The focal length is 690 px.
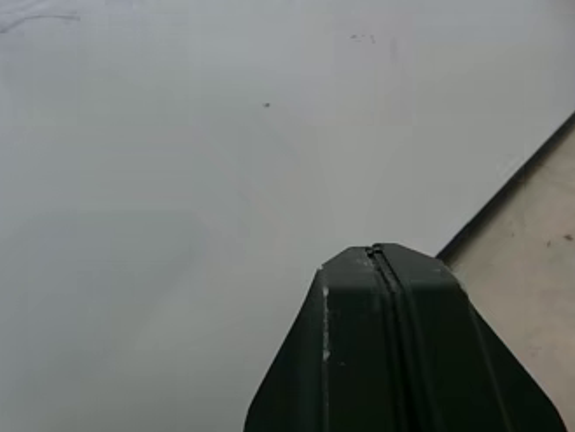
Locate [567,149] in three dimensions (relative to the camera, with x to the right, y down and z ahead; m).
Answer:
(0.093, -0.022, 0.227)

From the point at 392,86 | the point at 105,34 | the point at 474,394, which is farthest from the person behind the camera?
the point at 392,86

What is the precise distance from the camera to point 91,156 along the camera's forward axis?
0.110 meters

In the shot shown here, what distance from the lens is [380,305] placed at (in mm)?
71

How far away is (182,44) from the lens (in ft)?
0.384

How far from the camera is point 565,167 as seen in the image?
0.723 ft

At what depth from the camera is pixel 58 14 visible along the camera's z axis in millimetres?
104

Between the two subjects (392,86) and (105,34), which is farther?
(392,86)

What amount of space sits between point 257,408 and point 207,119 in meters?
0.064

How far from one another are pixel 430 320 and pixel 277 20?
0.264 feet

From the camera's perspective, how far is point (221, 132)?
0.407ft

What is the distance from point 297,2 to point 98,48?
0.042 m

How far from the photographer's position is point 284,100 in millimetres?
133

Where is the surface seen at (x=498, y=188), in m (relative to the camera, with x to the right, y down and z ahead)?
(0.063, -0.008, 0.206)

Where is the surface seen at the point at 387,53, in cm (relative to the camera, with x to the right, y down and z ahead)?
(2.2, -3.6, 15.3)

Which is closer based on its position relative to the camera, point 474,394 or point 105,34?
point 474,394

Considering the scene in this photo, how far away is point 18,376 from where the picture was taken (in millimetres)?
103

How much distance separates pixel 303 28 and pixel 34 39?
0.053 m

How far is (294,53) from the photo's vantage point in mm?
134

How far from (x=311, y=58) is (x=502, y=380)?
86mm

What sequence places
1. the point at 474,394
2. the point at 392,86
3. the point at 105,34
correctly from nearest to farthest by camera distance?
the point at 474,394 < the point at 105,34 < the point at 392,86

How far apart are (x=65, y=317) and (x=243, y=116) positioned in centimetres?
4.7
